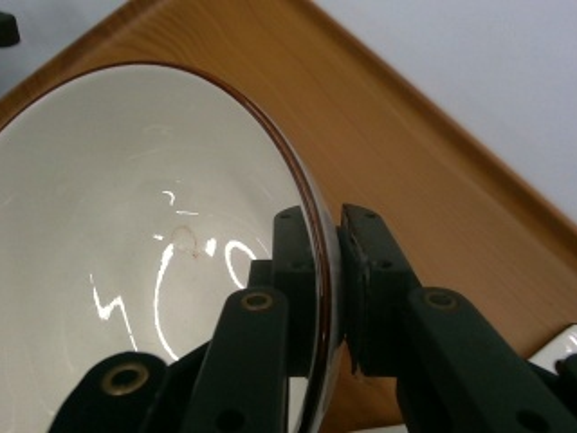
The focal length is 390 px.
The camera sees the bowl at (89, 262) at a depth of 177mm.
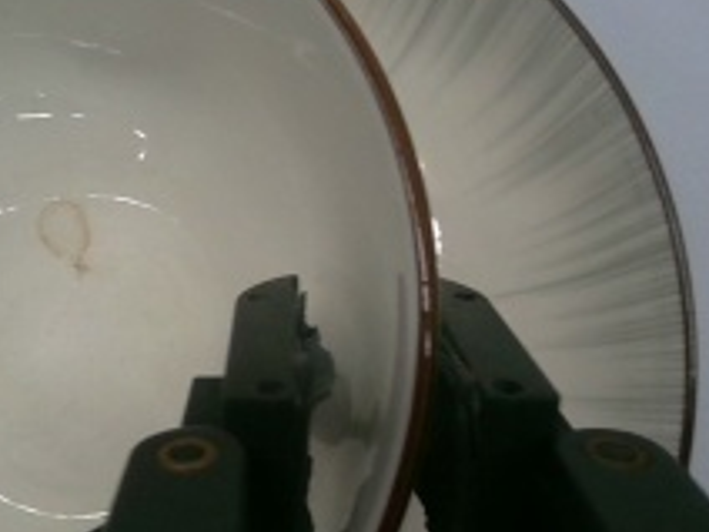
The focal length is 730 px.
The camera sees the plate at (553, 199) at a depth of 127mm.
